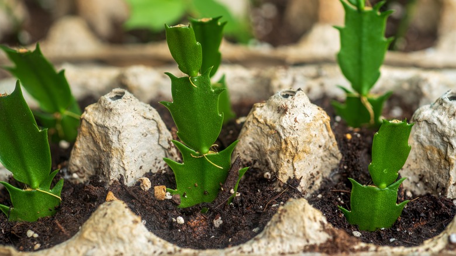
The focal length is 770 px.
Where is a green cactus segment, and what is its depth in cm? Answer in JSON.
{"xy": [195, 111], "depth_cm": 23.5}
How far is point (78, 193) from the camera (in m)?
0.259
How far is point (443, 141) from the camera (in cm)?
25.1
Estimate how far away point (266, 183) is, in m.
0.255
